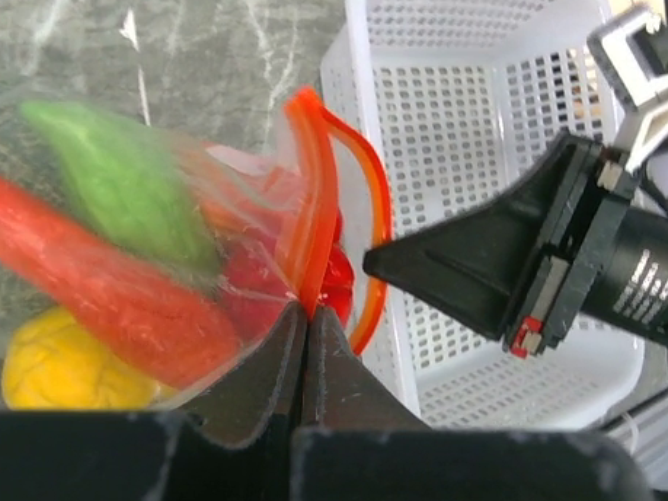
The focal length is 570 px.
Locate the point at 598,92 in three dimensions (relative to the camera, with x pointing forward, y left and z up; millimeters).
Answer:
(473, -222, 132)

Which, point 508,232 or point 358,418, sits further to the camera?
point 508,232

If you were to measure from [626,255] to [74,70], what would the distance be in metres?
0.323

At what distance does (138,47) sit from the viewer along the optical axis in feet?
1.207

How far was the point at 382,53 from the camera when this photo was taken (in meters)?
0.453

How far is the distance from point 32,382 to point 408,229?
0.315 meters

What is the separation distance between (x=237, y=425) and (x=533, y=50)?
1.655ft

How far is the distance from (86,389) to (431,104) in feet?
1.205

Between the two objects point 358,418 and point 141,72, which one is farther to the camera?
point 141,72

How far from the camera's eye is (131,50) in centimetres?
36.5

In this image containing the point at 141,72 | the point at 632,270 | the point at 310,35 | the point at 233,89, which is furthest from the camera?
the point at 310,35

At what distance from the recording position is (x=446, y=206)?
501mm

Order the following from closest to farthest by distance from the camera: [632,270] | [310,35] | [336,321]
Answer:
[336,321]
[632,270]
[310,35]

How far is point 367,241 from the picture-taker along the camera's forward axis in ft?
1.212

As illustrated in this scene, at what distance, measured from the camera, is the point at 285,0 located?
423 millimetres

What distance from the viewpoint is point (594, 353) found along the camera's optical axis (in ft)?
1.671

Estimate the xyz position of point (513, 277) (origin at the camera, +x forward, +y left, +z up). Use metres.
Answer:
(0.268, -0.084, -0.013)

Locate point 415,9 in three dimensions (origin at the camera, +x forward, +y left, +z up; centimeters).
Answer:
(40.4, -5.8, 17.2)

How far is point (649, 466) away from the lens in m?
0.688

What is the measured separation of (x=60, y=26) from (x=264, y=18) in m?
0.139

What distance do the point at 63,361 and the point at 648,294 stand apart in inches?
9.84

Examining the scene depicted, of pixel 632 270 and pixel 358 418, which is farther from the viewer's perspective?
pixel 632 270

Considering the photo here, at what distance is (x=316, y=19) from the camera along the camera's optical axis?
1.432 feet
